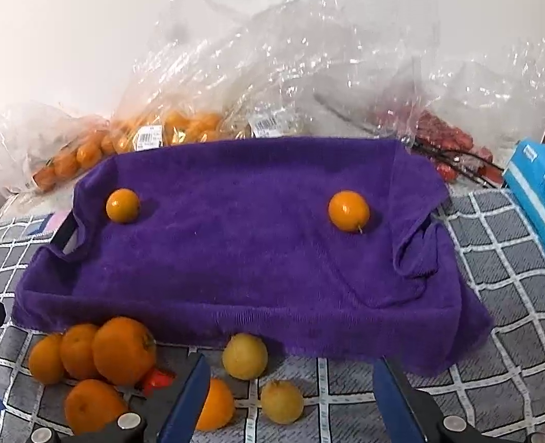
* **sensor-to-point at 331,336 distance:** 17 centimeters
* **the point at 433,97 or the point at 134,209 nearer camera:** the point at 134,209
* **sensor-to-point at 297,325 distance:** 17 centimeters
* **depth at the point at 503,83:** 30 centimeters
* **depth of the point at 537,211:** 22 centimeters
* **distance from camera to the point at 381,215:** 26 centimeters
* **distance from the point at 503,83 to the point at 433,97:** 10 centimeters
